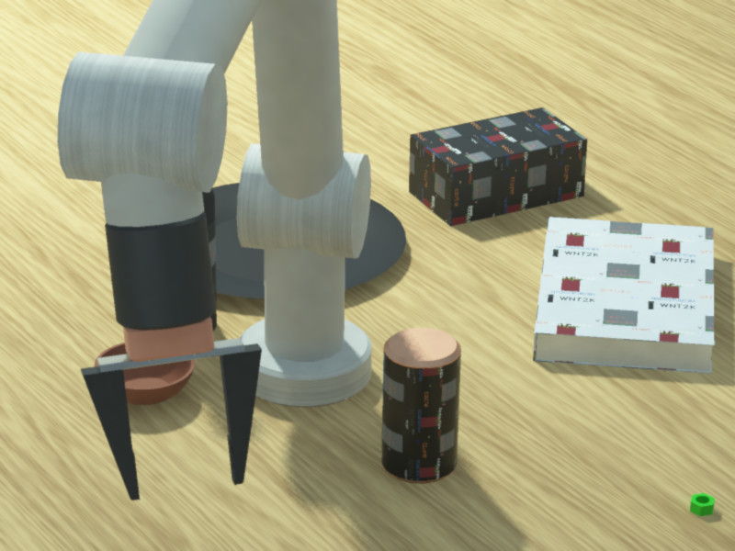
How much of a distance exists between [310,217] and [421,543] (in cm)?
31.1

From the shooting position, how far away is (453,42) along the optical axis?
3.057 m

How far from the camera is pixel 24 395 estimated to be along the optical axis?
2304 millimetres

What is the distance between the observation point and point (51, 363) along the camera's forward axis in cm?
235.6

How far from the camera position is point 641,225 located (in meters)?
2.559

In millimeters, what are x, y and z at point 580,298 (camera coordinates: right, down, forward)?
(204, 22, 2418)

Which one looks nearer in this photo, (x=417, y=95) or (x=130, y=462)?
(x=130, y=462)

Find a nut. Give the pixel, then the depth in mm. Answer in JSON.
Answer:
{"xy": [702, 504], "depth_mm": 2140}

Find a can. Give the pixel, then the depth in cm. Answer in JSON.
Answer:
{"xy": [421, 405], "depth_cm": 214.0}

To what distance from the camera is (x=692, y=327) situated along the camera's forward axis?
7.781 feet

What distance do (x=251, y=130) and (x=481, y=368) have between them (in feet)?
1.893

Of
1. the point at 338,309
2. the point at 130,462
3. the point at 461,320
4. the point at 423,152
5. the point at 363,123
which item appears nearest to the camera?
the point at 130,462

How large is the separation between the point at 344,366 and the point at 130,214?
0.502 m

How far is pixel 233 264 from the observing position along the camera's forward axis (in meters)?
2.528

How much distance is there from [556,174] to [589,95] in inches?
11.48

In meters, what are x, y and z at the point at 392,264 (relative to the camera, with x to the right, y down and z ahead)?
(0.025, -0.011, 2.511)

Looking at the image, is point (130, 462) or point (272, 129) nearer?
point (130, 462)

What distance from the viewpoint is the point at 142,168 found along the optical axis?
5.945 ft

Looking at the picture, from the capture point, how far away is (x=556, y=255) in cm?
249.7
